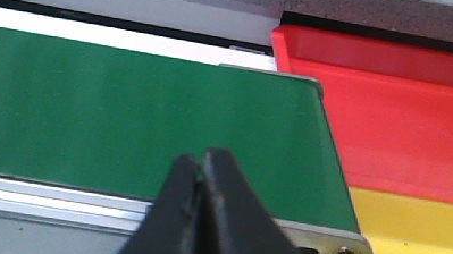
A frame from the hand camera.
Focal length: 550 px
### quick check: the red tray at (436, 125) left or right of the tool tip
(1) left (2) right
2

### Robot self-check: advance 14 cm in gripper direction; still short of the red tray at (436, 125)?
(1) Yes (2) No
1

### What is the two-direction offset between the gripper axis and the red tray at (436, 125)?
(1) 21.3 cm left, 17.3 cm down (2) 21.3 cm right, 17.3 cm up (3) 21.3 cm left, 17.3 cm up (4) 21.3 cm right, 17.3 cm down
4

